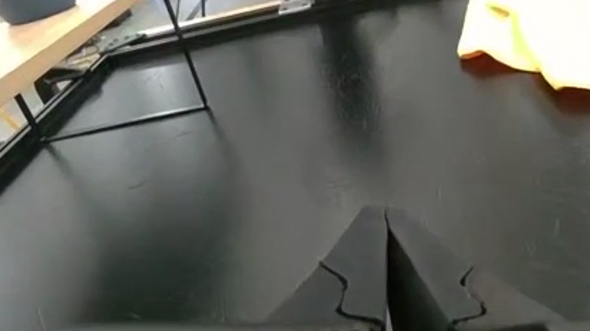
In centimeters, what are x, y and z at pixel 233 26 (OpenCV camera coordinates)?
(-9.4, -22.0, 73.0)

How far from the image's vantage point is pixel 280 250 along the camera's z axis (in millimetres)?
305

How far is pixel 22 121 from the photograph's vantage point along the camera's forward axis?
605 millimetres

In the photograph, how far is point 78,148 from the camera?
1.724ft

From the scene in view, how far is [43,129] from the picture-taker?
1.943 ft

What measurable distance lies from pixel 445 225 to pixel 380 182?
6.5 cm

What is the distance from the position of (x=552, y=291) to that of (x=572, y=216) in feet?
0.191

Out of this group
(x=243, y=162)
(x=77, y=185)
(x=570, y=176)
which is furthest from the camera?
(x=77, y=185)

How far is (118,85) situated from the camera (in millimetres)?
661

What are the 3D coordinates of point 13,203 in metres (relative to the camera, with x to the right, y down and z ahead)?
(-0.264, 0.036, 0.461)

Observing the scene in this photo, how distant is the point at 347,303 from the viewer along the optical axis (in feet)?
0.204

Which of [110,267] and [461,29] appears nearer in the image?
[110,267]

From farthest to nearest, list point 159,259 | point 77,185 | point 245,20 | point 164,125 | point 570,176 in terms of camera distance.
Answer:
1. point 245,20
2. point 164,125
3. point 77,185
4. point 159,259
5. point 570,176

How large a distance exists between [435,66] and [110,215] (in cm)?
33.6

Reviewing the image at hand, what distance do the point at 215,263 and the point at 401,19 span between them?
43.2 cm

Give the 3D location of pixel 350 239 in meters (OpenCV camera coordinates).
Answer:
(0.010, 0.014, 0.085)

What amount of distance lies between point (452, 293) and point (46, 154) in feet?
1.837

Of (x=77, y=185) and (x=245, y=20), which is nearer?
(x=77, y=185)

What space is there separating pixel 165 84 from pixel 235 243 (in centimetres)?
36.0

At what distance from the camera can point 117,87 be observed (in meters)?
0.657

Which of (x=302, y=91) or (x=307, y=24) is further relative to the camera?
(x=307, y=24)

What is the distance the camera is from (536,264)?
0.237 m

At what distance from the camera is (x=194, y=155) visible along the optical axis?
0.443 metres
